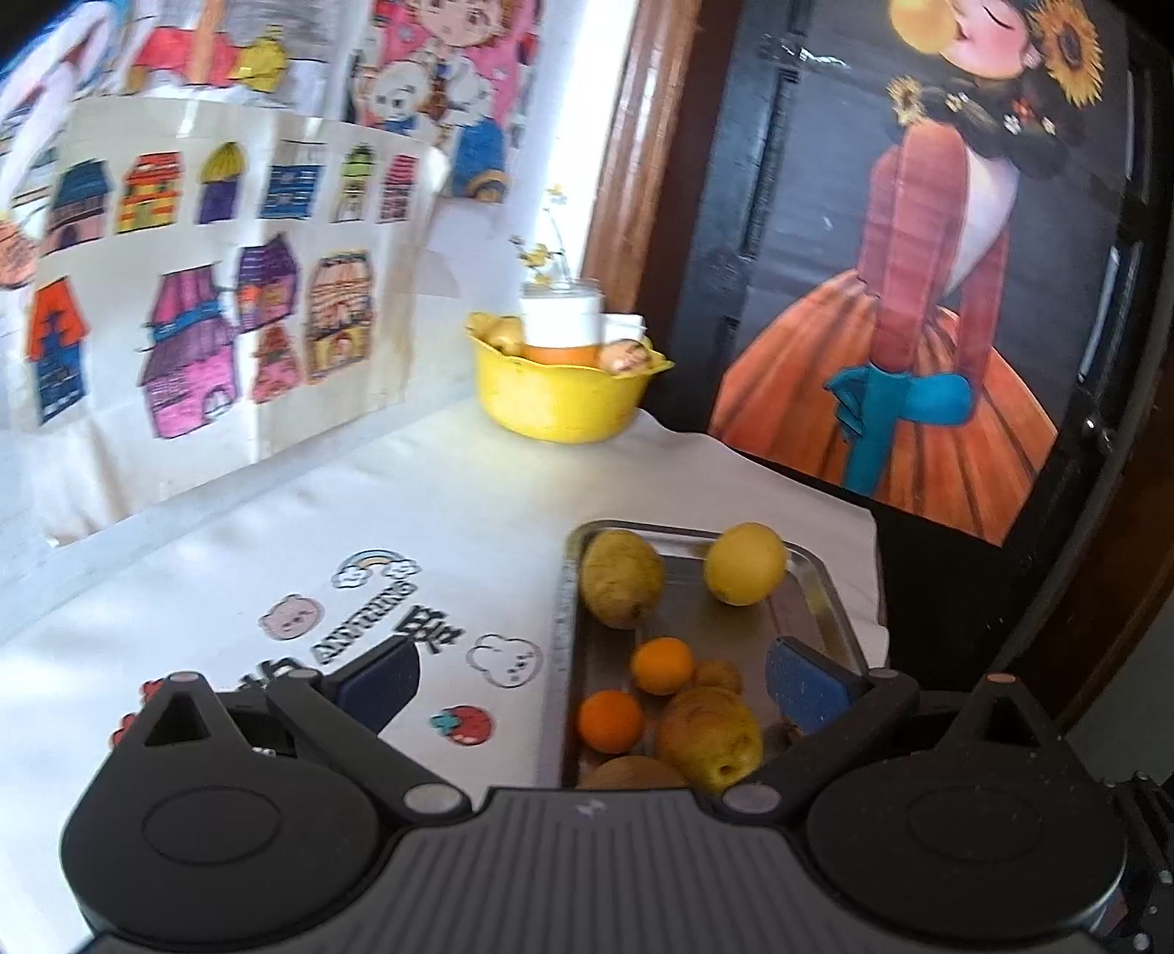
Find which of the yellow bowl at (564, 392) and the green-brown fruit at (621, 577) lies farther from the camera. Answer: yellow bowl
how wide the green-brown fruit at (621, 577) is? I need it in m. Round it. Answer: 0.05
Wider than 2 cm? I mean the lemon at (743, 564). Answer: yes
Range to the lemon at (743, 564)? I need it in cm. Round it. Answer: 35
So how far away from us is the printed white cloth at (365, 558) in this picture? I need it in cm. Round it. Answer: 34
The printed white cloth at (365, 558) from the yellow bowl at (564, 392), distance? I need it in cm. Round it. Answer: 24
